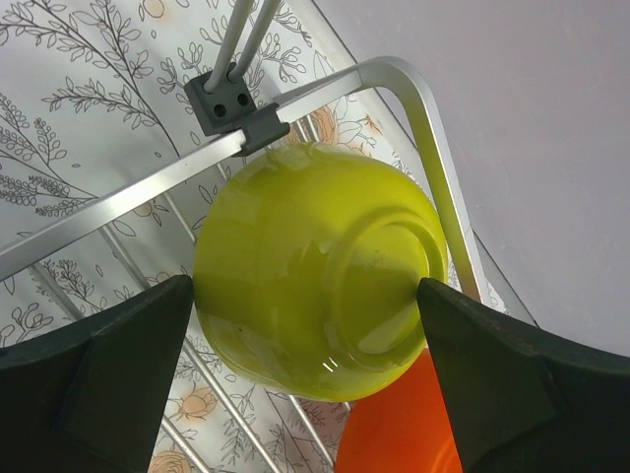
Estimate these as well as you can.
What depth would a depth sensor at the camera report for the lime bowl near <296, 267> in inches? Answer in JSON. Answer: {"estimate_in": 4.8}
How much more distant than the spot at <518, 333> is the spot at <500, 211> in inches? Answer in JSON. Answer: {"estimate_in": 8.7}
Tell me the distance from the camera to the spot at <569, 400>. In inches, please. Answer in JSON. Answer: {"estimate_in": 2.5}
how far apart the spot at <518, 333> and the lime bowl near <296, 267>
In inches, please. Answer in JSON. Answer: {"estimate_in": 2.5}
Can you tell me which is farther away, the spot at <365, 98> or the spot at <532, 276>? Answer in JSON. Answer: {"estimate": "spot at <532, 276>"}
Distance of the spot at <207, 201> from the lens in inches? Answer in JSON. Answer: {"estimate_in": 7.6}
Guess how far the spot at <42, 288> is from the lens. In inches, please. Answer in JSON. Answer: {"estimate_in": 6.2}
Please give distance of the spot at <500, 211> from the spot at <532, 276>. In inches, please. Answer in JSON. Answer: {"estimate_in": 3.9}
